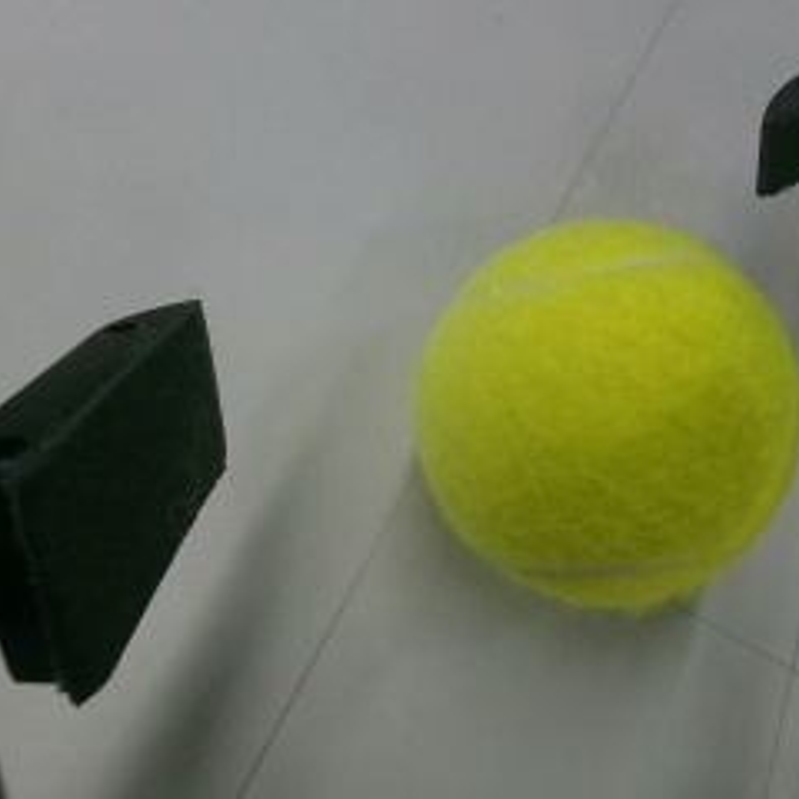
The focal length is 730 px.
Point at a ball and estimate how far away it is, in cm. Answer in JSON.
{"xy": [610, 411], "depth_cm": 9.9}
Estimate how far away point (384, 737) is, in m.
0.129
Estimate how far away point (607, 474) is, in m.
0.100
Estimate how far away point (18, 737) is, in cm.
11.4
